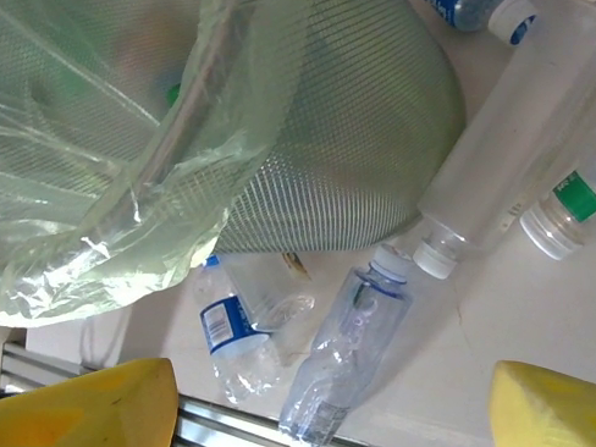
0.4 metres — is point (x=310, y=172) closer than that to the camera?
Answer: Yes
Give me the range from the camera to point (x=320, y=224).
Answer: ~0.291 metres
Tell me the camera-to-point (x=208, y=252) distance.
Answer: ~0.238 metres
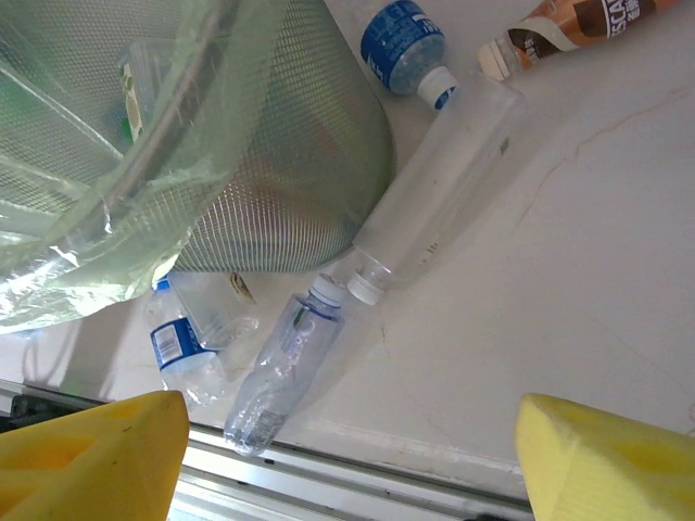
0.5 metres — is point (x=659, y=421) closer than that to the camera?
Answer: Yes
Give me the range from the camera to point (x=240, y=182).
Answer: ~0.208 metres
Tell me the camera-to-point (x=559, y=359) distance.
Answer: ~0.338 metres
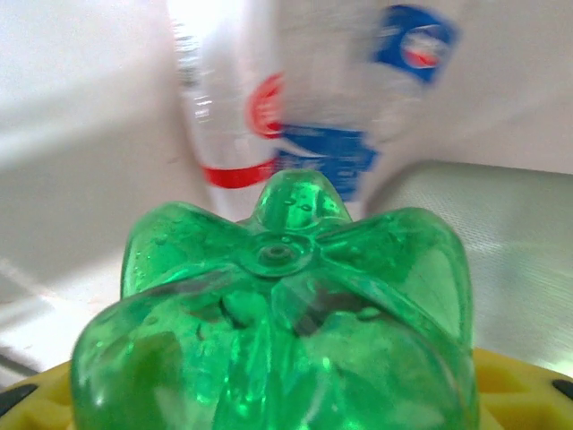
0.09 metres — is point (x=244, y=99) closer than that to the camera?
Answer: No
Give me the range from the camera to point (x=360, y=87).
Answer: ~0.250 metres
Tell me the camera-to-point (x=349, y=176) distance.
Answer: ~0.223 metres
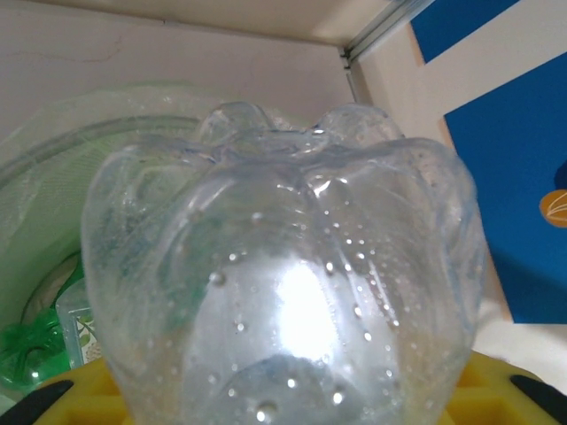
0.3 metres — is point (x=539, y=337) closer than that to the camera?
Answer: No
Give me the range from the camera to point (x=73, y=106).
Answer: ~0.176 metres
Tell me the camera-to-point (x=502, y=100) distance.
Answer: ~0.597 metres
